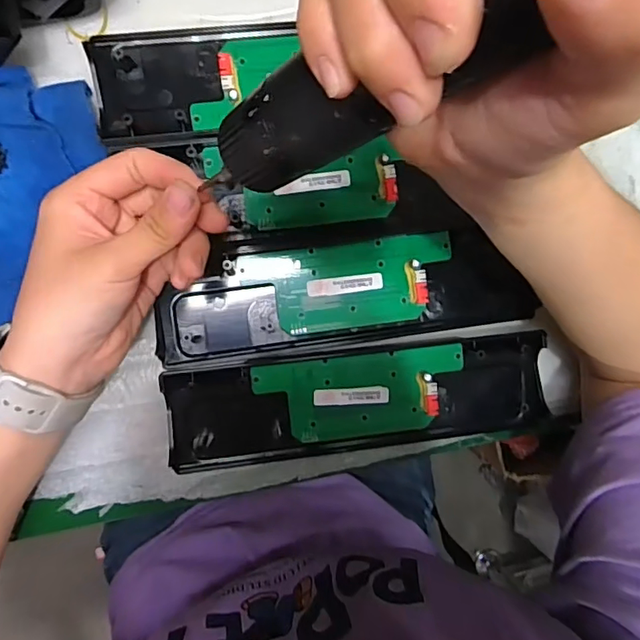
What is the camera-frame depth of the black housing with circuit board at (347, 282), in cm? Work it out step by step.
Edge pixels: (154, 316), (515, 270)
Physical size across the line of sight ≈ 23.5 cm
Size in pixels = √((515 − 154)² + (316 − 270)²) = 364 px
Focal length ≈ 500 px
Depth = focal length × physical size ÷ size in pixels = 500 × 23.5 ÷ 364 = 32.3 cm
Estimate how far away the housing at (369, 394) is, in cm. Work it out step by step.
Edge pixels: (171, 436), (559, 391)
Physical size across the line of sight ≈ 25.4 cm
Size in pixels = √((559 − 171)² + (436 − 391)²) = 391 px
Depth = focal length × physical size ÷ size in pixels = 500 × 25.4 ÷ 391 = 32.5 cm
